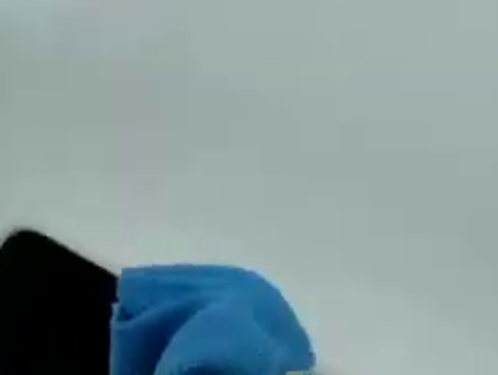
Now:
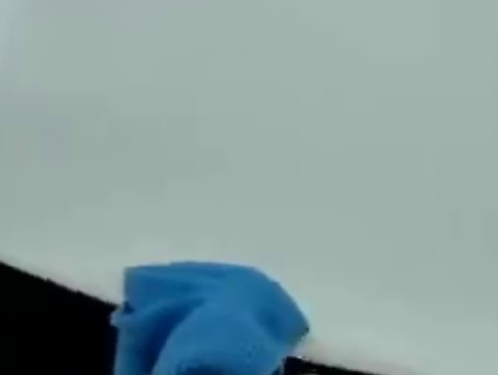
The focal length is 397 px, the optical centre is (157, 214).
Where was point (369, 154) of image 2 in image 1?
[494, 224]
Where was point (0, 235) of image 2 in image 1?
[91, 229]
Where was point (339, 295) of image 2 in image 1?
[452, 363]
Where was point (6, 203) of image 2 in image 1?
[99, 190]
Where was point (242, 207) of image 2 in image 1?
[380, 256]
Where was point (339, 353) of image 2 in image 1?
out of view
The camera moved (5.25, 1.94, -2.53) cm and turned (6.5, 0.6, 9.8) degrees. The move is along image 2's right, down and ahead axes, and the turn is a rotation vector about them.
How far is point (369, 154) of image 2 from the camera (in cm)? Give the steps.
Match in image 1: (494, 224)
Lens distortion: too large to triangulate
Depth by eye ≈ 15.2 cm
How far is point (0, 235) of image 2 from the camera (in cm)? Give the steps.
Match in image 1: (91, 229)
Lens distortion: too large to triangulate
Depth by eye ≈ 19.0 cm
